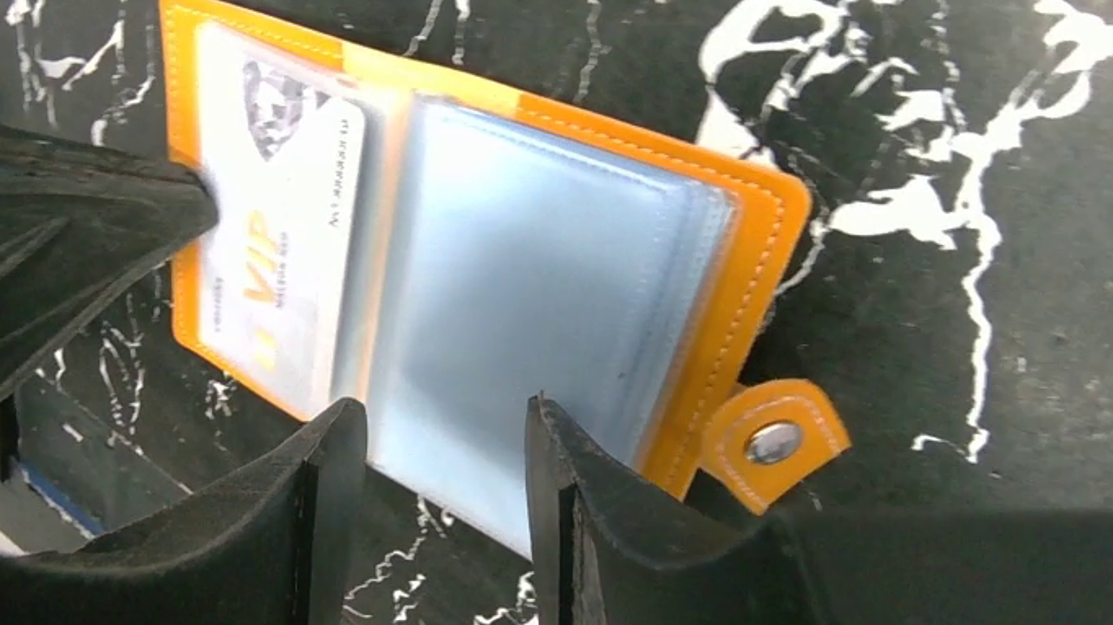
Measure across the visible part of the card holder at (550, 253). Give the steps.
True span ~ 15.3 cm
Opposite edges: (220, 225), (839, 422)
Span in pixels = sqrt((839 - 220)**2 + (422 - 225)**2) = 650 px
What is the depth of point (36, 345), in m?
0.168
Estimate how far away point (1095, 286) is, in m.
0.110
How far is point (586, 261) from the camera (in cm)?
14.0
